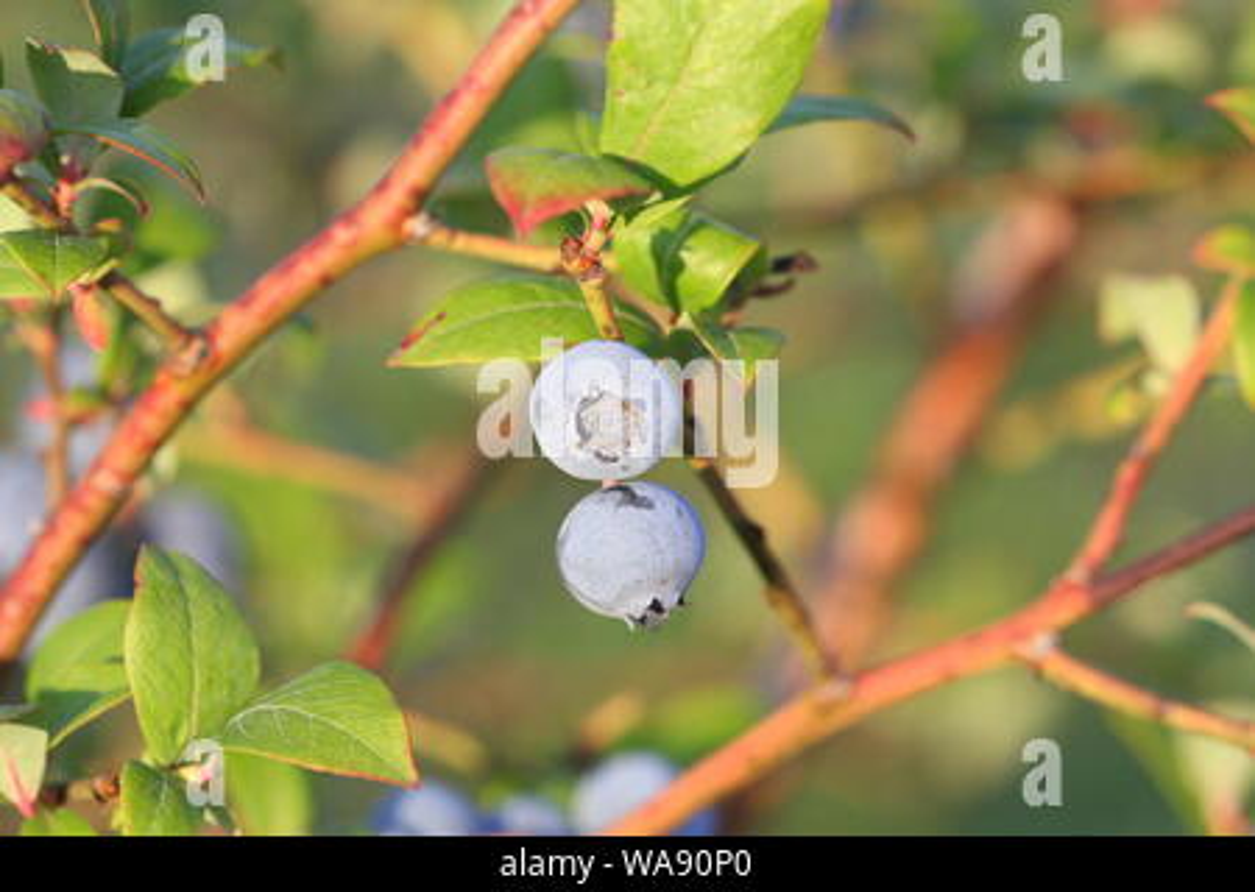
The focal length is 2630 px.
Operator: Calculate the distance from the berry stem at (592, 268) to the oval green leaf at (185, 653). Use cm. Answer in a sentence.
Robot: The 3D distance between the berry stem at (592, 268) and the oval green leaf at (185, 653) comes to 6 centimetres.
